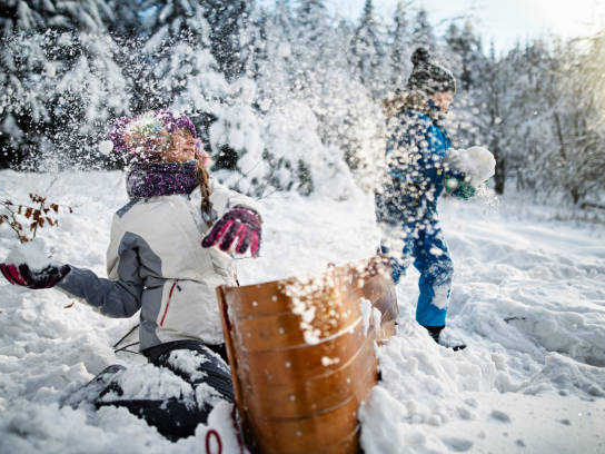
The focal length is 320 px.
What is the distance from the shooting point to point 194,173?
1.94m

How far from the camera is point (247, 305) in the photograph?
3.45 ft

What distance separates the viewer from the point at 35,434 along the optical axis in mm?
1096

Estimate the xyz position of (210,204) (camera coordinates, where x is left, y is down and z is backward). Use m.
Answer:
(0.56, -0.14, -1.94)

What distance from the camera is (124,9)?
8020 mm

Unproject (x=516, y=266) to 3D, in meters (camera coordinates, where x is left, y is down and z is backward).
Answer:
(-3.18, 0.59, -4.80)

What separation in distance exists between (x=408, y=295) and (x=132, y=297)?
3.17m

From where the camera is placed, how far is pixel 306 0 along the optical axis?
14.6 m

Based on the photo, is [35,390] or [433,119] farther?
[433,119]

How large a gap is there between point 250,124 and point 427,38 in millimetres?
16915

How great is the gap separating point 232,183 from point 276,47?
3.99 m

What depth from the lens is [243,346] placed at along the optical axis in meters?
1.09

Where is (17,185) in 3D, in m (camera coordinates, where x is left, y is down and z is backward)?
(5.21, -0.76, -5.68)

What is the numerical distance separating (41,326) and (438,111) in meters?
3.57

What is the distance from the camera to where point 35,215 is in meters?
3.62

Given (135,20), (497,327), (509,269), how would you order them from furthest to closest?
(135,20), (509,269), (497,327)

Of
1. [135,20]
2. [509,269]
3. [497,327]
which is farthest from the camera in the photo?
[135,20]

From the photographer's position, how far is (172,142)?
195cm

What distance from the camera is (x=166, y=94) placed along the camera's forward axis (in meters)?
5.07

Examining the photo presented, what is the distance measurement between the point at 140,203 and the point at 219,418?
129 centimetres

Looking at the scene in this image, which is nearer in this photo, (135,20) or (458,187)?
(458,187)

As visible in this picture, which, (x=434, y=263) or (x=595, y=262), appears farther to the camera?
(x=595, y=262)

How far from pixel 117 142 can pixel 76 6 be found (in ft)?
25.4
